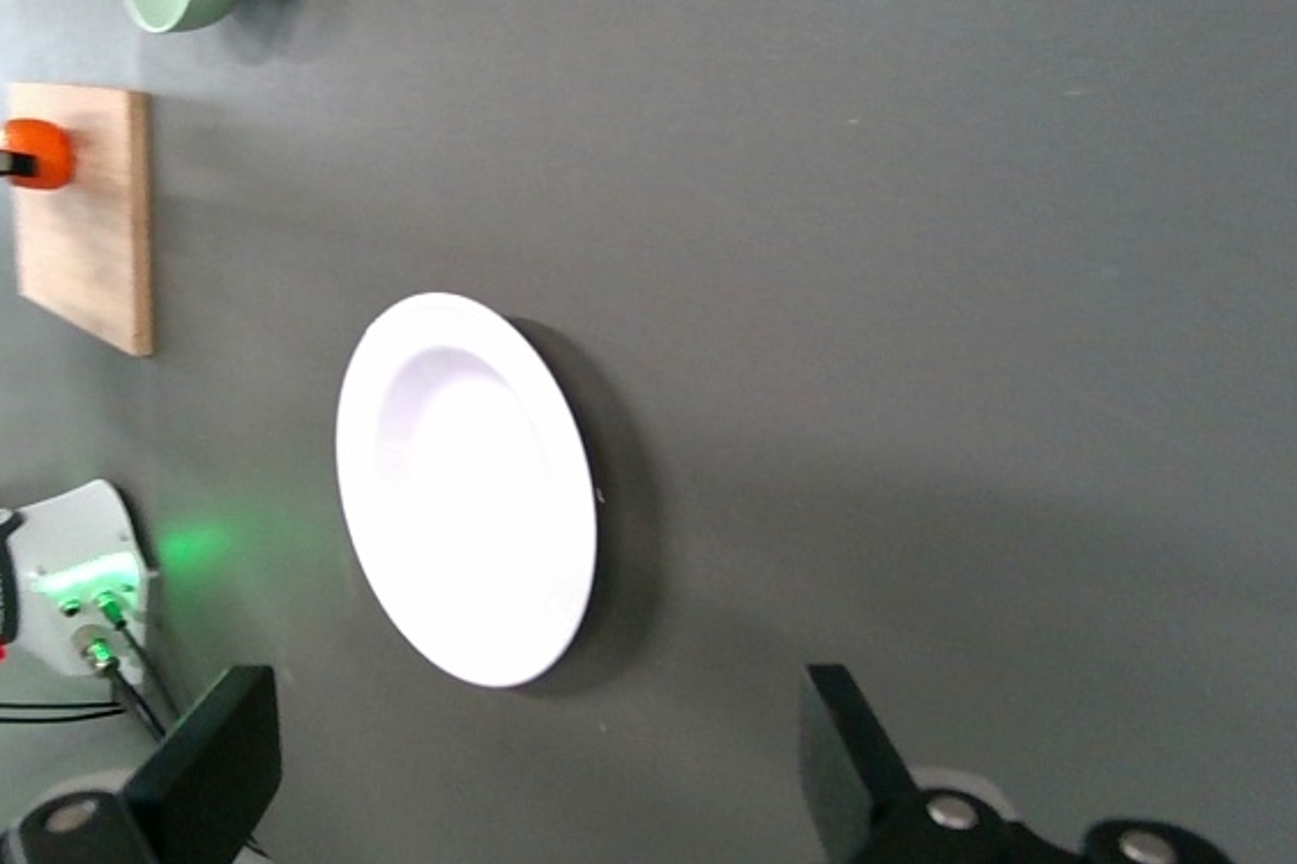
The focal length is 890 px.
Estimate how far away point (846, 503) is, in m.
0.37
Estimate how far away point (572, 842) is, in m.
0.51
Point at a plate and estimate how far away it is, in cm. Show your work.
Pixel: (464, 468)
Edge pixels: (418, 296), (514, 682)
Size in the image = sqrt((514 - 418)^2 + (682 - 296)^2) = 398 px
Actual size: about 21.5 cm
Depth = focal length * actual size / size in the image = 890 * 21.5 / 398 = 48.1 cm
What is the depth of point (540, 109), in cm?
46.0
